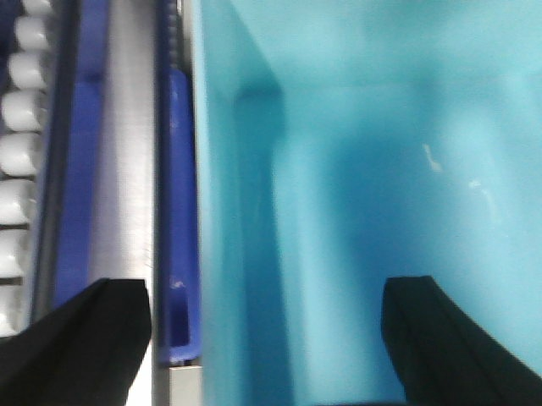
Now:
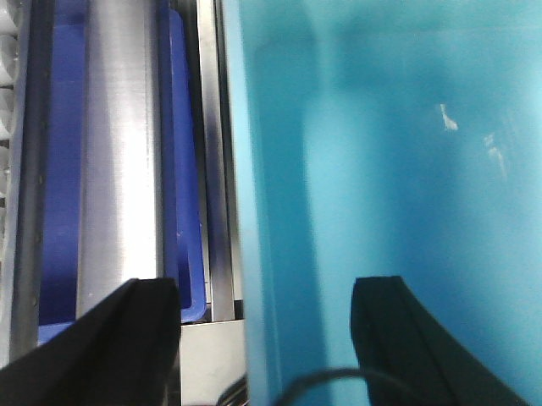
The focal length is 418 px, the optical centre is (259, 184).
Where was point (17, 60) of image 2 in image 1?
[45, 111]
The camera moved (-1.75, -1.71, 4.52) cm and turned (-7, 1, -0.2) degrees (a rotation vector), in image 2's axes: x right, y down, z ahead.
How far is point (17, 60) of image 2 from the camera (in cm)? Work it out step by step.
Match in image 1: (45, 111)
Lens distortion: small
Without the rotation = (45, 111) rotated by (7, -1, 0.2) degrees = (29, 55)
Shift in x = 29 − 17 = 12 px
Pixels from centre = 29 − 259 = -230 px
Depth = (focal length × move right − pixels from centre × move ahead) ÷ shift = (418 × (-1.75) − (-230) × 4.52) ÷ 12 = (-731.5 − (-1039.6)) ÷ 12 = 308.1 ÷ 12 = 25.7 cm
